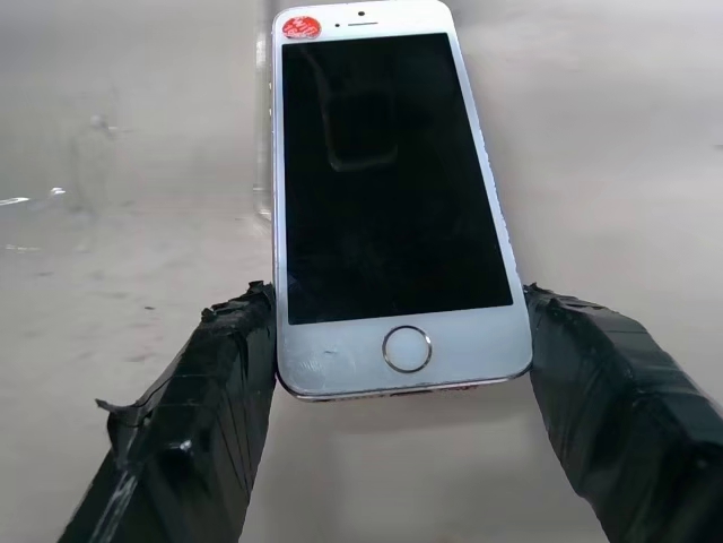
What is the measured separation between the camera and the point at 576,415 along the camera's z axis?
0.072 metres

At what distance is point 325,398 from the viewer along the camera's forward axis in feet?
0.294

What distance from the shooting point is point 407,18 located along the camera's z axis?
13.3cm

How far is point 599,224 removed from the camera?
131 mm

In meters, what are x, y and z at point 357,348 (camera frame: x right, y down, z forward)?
(0.001, 0.016, 0.093)

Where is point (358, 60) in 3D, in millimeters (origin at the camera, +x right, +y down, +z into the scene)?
(1, -60, 127)

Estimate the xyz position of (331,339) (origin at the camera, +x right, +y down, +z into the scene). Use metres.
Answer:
(-0.005, 0.015, 0.093)

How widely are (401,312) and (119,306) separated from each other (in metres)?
0.083

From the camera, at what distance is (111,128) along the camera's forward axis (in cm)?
14.6

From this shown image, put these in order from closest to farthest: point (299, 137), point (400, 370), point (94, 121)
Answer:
1. point (400, 370)
2. point (299, 137)
3. point (94, 121)

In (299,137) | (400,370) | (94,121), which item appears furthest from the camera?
(94,121)

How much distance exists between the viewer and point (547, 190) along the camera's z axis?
0.135 metres

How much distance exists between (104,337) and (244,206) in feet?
0.177

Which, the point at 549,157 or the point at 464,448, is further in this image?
the point at 549,157

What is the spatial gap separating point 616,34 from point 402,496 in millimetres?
166

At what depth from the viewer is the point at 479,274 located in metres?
0.099

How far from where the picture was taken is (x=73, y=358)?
0.121 meters

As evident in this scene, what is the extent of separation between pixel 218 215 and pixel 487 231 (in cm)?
7.9

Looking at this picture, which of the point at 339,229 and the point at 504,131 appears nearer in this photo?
the point at 339,229

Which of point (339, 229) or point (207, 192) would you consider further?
point (207, 192)

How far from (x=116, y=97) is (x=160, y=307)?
0.076 m

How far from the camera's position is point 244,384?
0.073 meters

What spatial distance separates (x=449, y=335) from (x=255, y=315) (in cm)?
4.0
